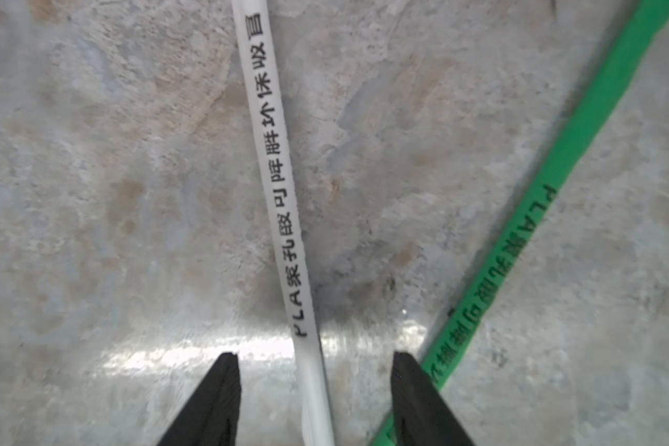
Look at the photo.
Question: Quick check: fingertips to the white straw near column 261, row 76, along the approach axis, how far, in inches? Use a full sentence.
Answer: The remaining forward travel before the fingers are even with the white straw near column 261, row 76 is 1.5 inches.

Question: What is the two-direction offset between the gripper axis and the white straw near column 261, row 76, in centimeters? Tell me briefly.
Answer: Shift 1.8 centimeters left and 6.6 centimeters up.

